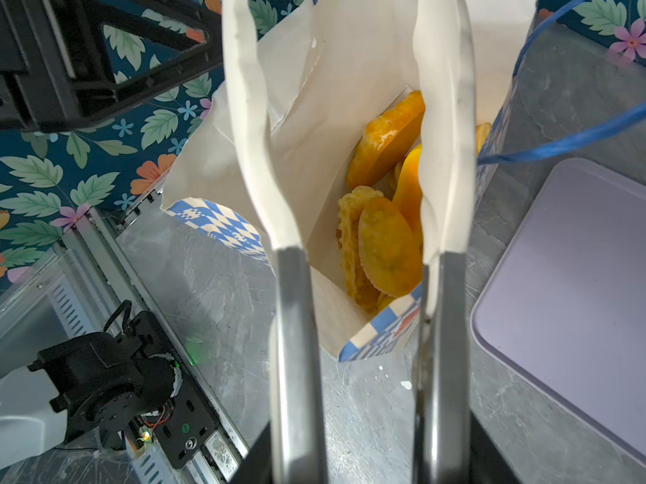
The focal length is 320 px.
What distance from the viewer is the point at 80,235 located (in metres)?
0.61

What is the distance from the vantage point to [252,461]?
72 mm

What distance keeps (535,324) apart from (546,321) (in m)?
0.01

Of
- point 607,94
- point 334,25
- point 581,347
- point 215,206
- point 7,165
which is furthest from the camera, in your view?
point 7,165

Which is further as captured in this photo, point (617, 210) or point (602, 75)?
point (602, 75)

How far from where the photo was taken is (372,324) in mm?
146

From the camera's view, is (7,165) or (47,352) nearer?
(47,352)

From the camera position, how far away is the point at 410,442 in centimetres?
36.9

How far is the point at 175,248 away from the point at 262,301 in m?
0.18

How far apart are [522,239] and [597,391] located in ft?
0.57

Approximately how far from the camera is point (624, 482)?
293 mm

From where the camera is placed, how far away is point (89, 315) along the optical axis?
0.55 meters

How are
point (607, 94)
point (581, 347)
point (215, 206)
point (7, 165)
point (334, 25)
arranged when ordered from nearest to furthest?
point (215, 206) → point (334, 25) → point (581, 347) → point (607, 94) → point (7, 165)

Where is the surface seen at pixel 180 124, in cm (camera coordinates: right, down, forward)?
(-25.1, -20.2, 61.1)

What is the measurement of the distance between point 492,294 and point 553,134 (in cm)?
23.2

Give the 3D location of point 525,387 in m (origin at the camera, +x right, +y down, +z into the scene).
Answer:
(0.233, 0.157, 0.342)

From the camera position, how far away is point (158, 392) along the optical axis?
438mm

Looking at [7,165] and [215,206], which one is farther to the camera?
[7,165]

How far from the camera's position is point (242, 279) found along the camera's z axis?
0.49m

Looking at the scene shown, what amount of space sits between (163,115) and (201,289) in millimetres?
295

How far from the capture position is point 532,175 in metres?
0.39

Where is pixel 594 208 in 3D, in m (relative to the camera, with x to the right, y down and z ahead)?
(0.345, -0.039, 0.356)

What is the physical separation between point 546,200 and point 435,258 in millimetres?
413
